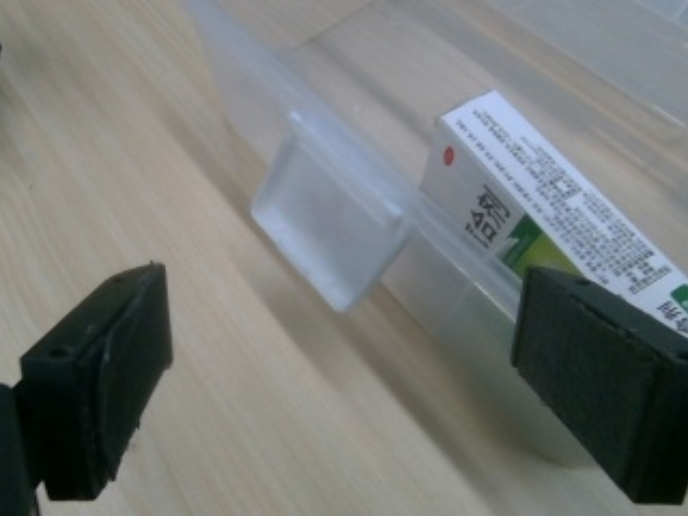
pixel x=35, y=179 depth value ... 0.289 meters
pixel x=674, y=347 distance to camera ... 0.071 meters
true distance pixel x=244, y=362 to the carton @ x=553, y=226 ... 0.158 meters
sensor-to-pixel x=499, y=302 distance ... 0.159 meters
